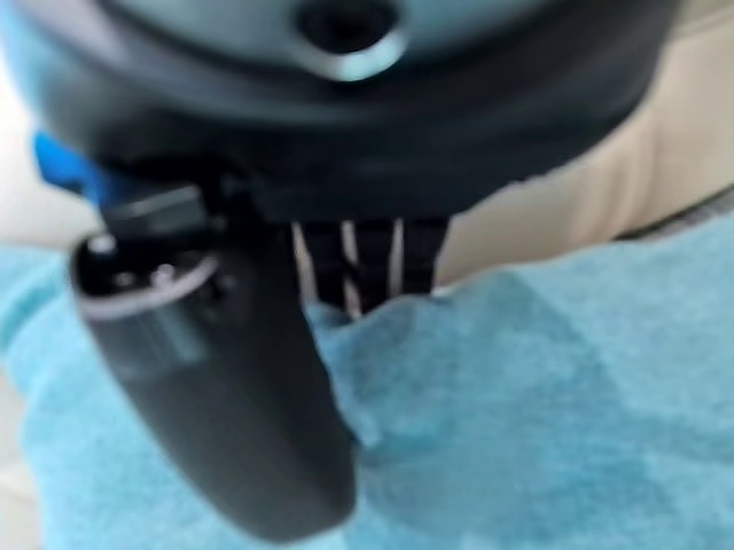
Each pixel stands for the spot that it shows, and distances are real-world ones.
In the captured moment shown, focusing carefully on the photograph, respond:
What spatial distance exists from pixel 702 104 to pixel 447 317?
0.212 m

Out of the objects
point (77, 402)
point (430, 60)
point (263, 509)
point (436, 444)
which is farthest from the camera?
point (77, 402)

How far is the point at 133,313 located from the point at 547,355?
119 mm

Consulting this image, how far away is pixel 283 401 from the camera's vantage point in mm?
70

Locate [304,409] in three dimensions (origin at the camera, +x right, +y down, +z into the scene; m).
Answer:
(-0.013, 0.026, 0.074)

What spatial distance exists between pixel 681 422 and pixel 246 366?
0.426 feet

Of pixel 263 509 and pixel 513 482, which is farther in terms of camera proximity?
pixel 513 482

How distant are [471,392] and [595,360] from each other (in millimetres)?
44

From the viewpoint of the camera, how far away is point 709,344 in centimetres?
11.5

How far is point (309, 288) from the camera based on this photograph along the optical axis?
0.128m

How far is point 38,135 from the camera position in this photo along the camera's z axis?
68mm

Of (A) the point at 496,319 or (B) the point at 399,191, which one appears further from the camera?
(A) the point at 496,319

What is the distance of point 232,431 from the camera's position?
66mm

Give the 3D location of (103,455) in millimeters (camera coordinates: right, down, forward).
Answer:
(-95, 61, 125)

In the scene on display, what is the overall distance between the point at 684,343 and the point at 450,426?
0.086 m

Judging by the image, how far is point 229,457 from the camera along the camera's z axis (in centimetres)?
6.9

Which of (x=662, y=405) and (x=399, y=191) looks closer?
(x=399, y=191)

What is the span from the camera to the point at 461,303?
0.425 feet

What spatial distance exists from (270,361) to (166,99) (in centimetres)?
4.6

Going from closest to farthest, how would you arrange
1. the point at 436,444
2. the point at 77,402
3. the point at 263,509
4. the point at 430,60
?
the point at 430,60 → the point at 263,509 → the point at 436,444 → the point at 77,402

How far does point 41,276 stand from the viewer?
14.3 cm

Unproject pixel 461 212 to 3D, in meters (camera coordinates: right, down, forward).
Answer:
(0.021, -0.016, 0.077)

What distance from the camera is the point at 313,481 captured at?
0.080 metres
